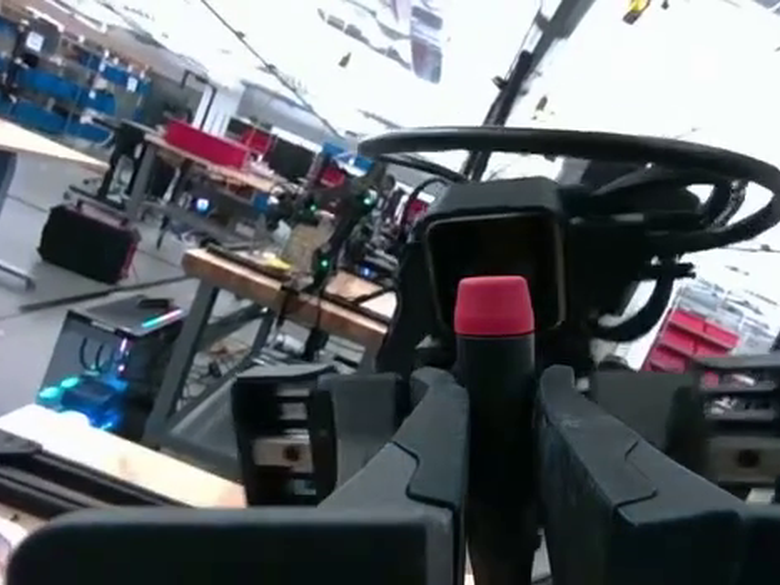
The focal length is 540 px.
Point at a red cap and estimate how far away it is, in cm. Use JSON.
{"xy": [495, 308], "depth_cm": 9.5}
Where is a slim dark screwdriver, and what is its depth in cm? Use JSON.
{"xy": [495, 361], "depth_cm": 9.5}
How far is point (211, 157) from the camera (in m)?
4.456
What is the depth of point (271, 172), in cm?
486.3
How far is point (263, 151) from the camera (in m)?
4.929
